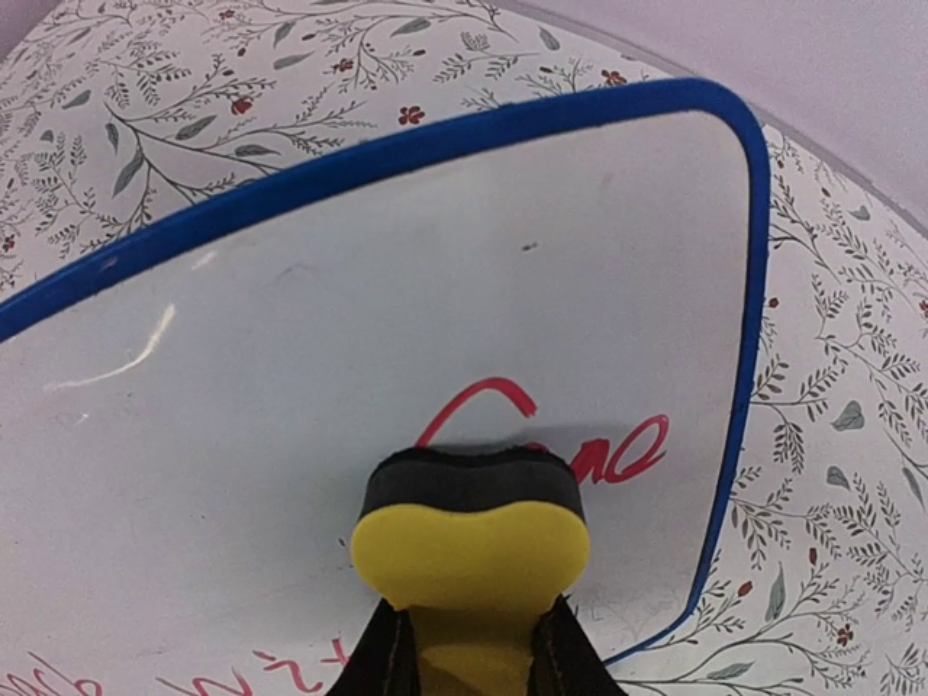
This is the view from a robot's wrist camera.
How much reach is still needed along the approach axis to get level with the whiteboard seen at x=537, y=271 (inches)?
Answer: 0.5 in
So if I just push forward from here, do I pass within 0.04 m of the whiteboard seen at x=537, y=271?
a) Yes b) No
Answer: b
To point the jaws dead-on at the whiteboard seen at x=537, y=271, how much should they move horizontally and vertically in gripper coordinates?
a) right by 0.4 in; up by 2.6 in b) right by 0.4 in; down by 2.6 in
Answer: a
